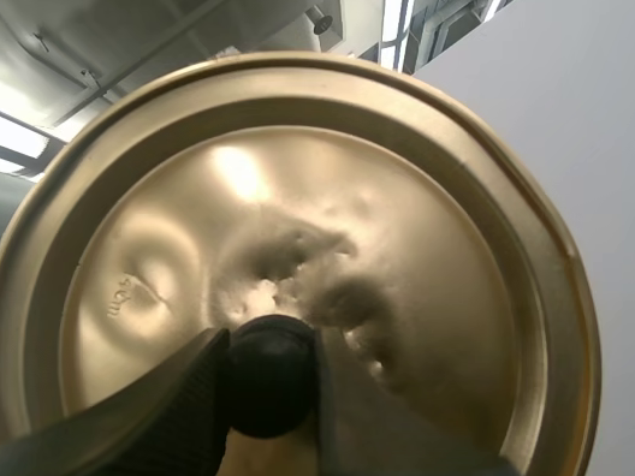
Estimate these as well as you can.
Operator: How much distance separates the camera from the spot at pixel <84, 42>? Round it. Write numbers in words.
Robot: One hundred sixty-six centimetres.
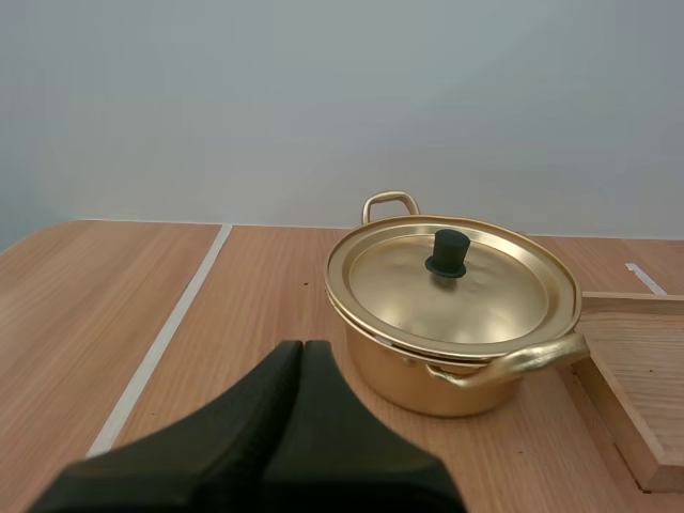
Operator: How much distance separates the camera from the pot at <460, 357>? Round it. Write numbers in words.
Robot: Twenty-two centimetres.
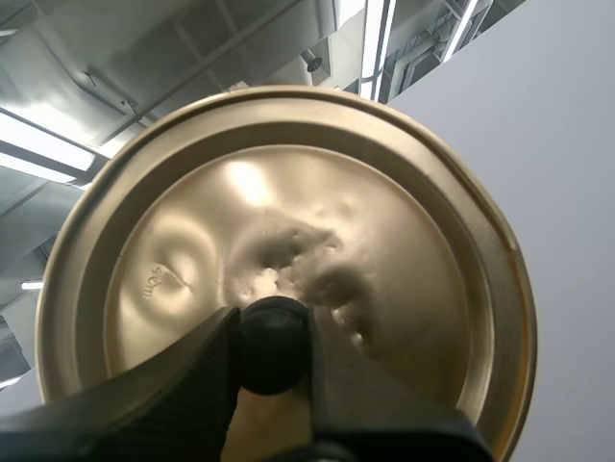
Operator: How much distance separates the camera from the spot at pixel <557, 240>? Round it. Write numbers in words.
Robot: Thirty-five centimetres.
